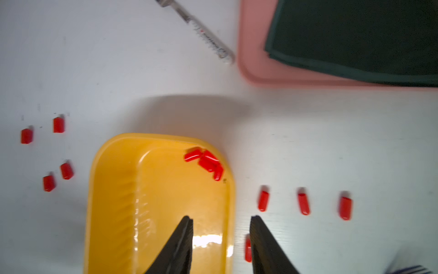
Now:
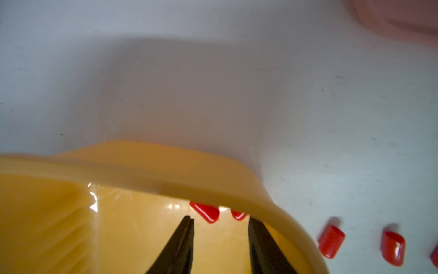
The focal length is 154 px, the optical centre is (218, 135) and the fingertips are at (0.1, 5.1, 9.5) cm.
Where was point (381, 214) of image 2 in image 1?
[293, 183]
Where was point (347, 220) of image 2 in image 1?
[273, 187]
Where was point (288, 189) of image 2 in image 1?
[237, 168]
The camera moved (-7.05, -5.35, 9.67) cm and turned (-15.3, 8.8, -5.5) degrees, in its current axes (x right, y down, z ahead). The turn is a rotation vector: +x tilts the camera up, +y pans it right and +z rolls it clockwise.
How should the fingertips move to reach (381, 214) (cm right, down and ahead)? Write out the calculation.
In image 1: (293, 183)
Lens distortion: small
Without the rotation = (293, 183) rotated by (15.3, -8.8, 5.5) degrees = (260, 144)
Disparity in x = 260 − 381 = -121 px
Pixels from centre = 260 − 218 = 42 px
Depth = (focal length × move right − pixels from centre × move ahead) / disparity = (154 × (-7.05) − 42 × 9.67) / (-121) = (-1085.7 − 406.14) / (-121) = -1491.84 / (-121) = 12.3 cm
Right of the camera ≈ 13.1 cm
Down from the camera ≈ 6.0 cm
From the fingertips = (right, down, depth) − fingertips = (13.1, 6.0, 12.3) − (0.1, 5.1, 9.5) = (13.0, 0.9, 2.8) cm
Between the fingers? no
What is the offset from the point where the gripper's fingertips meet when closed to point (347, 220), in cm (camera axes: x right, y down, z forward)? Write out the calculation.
In image 1: (273, 187)
Lens distortion: small
Without the rotation = (273, 187) rotated by (15.3, -8.8, 5.5) degrees = (242, 146)
Disparity in x = 242 − 347 = -105 px
Pixels from centre = 242 − 218 = 24 px
Depth = (focal length × move right − pixels from centre × move ahead) / disparity = (154 × (-7.05) − 24 × 9.67) / (-105) = (-1085.7 − 232.08) / (-105) = -1317.78 / (-105) = 12.6 cm
Right of the camera ≈ 10.6 cm
Down from the camera ≈ 6.5 cm
From the fingertips = (right, down, depth) − fingertips = (10.6, 6.5, 12.6) − (0.1, 5.1, 9.5) = (10.5, 1.4, 3.1) cm
Between the fingers? no
